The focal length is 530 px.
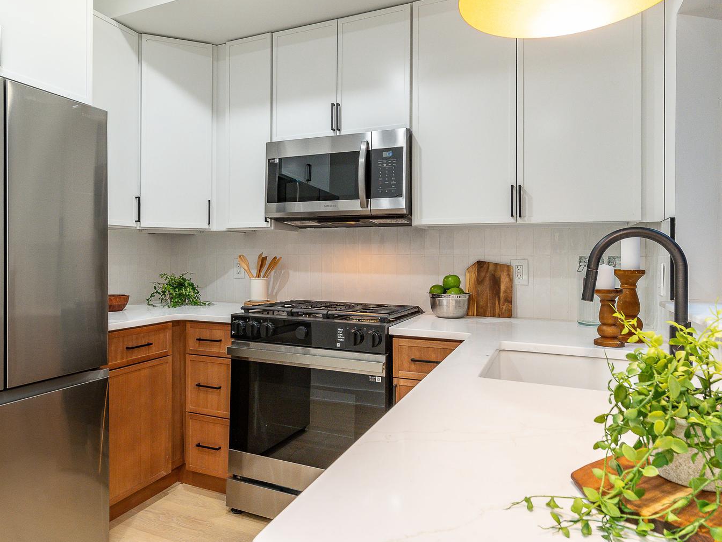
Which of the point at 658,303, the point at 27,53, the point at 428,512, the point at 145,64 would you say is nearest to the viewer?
the point at 428,512

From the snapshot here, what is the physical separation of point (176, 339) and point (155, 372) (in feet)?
0.69

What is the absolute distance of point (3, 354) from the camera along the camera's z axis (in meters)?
1.62

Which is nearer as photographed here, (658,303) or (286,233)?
(658,303)

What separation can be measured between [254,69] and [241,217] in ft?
2.72

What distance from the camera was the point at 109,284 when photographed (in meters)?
2.99

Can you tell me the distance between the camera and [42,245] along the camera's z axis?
1.73m

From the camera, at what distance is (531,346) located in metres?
1.97

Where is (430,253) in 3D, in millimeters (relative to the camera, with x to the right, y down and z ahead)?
(363, -97, 2845)

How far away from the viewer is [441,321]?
2.52 meters

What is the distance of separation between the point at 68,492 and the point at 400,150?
1943mm

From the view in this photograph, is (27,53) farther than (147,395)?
No

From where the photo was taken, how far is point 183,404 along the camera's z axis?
2688 millimetres

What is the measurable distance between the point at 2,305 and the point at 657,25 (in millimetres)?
2628

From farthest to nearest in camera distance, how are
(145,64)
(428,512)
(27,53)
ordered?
(145,64) > (27,53) > (428,512)

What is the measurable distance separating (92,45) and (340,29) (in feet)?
3.97

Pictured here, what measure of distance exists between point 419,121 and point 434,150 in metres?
0.17

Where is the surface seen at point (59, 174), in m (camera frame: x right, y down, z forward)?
(-1.08, -0.35, 1.79)

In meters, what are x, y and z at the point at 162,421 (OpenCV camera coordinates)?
(-0.99, 0.74, 2.58)

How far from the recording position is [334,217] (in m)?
2.68

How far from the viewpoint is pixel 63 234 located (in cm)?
181

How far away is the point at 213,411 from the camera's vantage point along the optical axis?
2.63 metres

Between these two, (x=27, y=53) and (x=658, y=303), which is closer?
(x=27, y=53)
